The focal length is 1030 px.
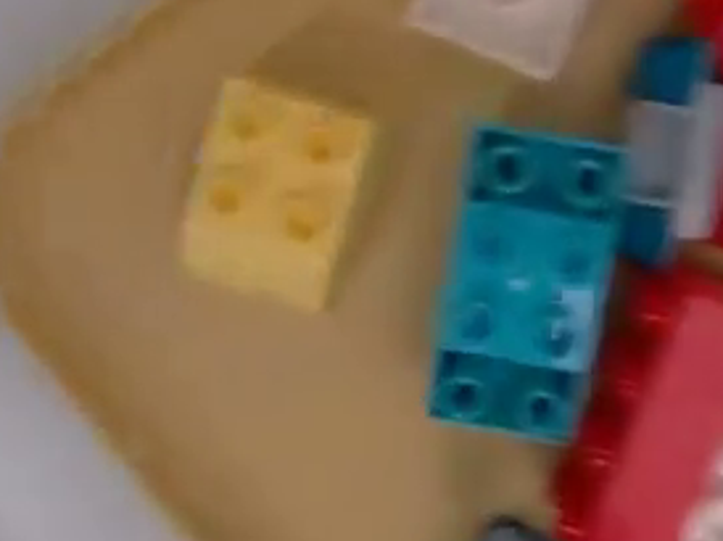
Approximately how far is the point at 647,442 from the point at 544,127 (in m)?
0.070

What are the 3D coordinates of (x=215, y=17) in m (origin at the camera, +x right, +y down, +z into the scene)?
(-0.032, -0.056, 0.228)

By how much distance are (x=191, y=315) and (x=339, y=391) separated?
3.9 cm

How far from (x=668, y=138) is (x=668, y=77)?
0.012m

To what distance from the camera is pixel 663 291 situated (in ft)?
0.669

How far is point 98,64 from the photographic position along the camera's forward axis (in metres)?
0.233

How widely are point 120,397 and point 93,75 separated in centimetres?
7.6

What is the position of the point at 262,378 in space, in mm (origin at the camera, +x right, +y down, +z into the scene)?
(-23, 25, 247)

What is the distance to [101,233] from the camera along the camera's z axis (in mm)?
244

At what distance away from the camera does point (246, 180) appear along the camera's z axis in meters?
0.213

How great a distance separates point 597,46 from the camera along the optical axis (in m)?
0.216

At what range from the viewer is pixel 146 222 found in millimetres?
242

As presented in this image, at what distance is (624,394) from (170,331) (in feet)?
0.347

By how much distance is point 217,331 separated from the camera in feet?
0.806

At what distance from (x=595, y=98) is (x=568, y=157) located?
21 mm

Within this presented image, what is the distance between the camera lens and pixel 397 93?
22.6cm

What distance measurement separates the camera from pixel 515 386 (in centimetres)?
21.8

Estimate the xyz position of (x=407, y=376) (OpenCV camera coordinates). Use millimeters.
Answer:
(11, 24, 242)
